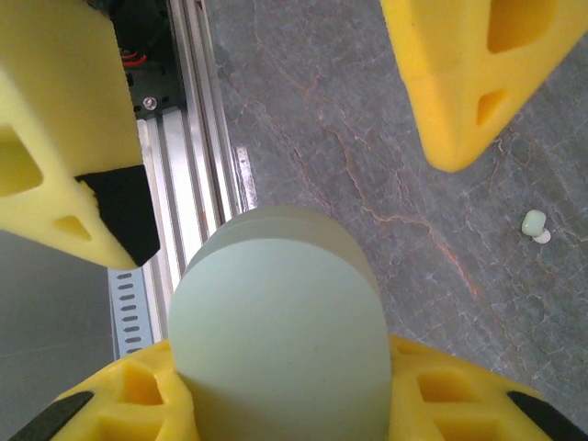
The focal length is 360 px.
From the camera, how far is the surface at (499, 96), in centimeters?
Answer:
Approximately 6 cm
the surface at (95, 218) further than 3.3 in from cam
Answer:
No
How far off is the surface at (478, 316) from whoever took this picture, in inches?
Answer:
Approximately 12 in
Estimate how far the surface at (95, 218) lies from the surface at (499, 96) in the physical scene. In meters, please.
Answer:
Approximately 0.07 m
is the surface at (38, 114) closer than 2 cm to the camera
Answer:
No
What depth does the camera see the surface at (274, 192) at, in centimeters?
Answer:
Approximately 35 cm
